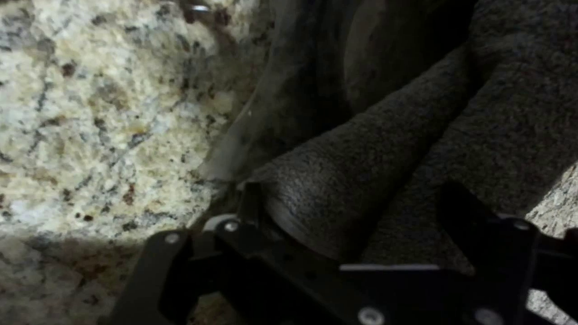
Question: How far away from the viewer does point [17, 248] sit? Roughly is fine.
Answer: roughly 141 millimeters

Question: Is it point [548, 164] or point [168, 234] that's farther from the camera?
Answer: point [548, 164]

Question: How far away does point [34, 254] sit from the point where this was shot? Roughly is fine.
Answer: roughly 146 millimeters

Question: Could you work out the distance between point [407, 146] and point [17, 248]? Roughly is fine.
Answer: roughly 183 millimeters

